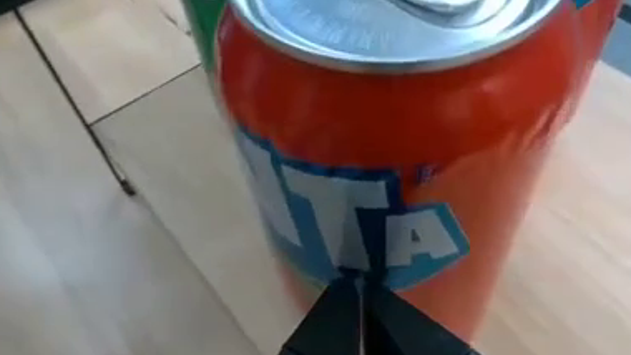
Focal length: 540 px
**Question:** i need the depth for pixel (x=359, y=193)
Tell me briefly.
**Answer:** The depth at pixel (x=359, y=193) is 9.2 centimeters.

**Question:** please estimate depth for pixel (x=563, y=214)
Tell me briefly.
**Answer:** The depth at pixel (x=563, y=214) is 19.7 centimeters.

**Question:** Give the 3D distance separating the red strawberry Fanta can at (x=402, y=108) and pixel (x=563, y=214). Use a full sentence.
**Answer:** The distance separating the red strawberry Fanta can at (x=402, y=108) and pixel (x=563, y=214) is roughly 14.0 centimeters.

**Question:** How far apart are pixel (x=166, y=110) and pixel (x=520, y=60) in real space, point to point? Use a full sentence.
**Answer:** Measured in 3D, the distance from pixel (x=166, y=110) to pixel (x=520, y=60) is 18.8 centimeters.

**Question:** Okay, pixel (x=166, y=110) versus pixel (x=424, y=337): which one's closer to the camera? Use a full sentence.
**Answer:** Looking at pixel (x=166, y=110) and pixel (x=424, y=337), the camera sits closer to pixel (x=424, y=337).

**Question:** How far off is the red strawberry Fanta can at (x=402, y=108) from whoever took this picture? Use a full sentence.
**Answer:** The red strawberry Fanta can at (x=402, y=108) has a depth from the camera of 8.3 centimeters.

